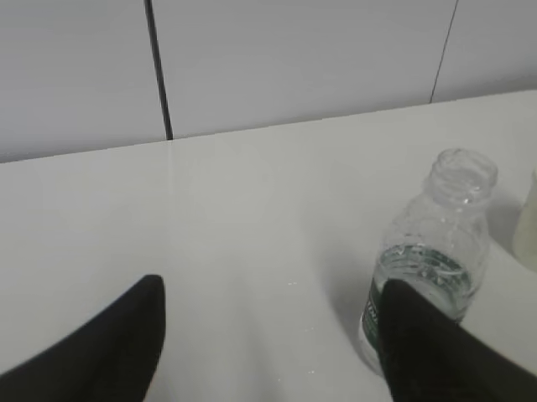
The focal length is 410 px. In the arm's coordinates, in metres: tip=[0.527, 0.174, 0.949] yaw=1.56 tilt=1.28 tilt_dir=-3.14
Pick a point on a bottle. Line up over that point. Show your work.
Bottle: at (435, 264)
Where the gripper would land: below the image
Offset right in the image ≈ 0.083 m
Offset up in the image ≈ 0.075 m
Image right, in the arm's axes = (cos(yaw), sin(yaw)) = (cos(1.56), sin(1.56)) = (0.011, 1.000)
Image up, in the arm's axes = (-sin(yaw), cos(yaw)) = (-1.000, 0.011)
Move = offset right · image right + offset up · image up = 0.083 · (0.011, 1.000) + 0.075 · (-1.000, 0.011) = (-0.074, 0.084) m
Target = tip + move = (0.527, 0.174) + (-0.074, 0.084) = (0.453, 0.258) m
Distance to move = √((-0.074)² + 0.084²) = 0.112 m
Lined up before moving (within 0.02 m)? 0.112 ≥ 0.02, so no
